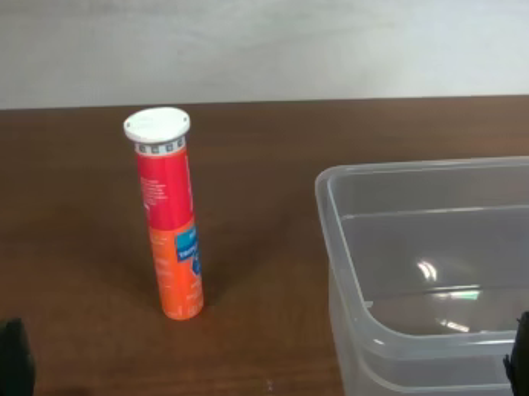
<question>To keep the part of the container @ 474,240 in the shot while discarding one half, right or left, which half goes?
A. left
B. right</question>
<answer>A. left</answer>
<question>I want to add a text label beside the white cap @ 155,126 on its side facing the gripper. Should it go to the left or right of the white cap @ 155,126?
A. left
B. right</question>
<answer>B. right</answer>
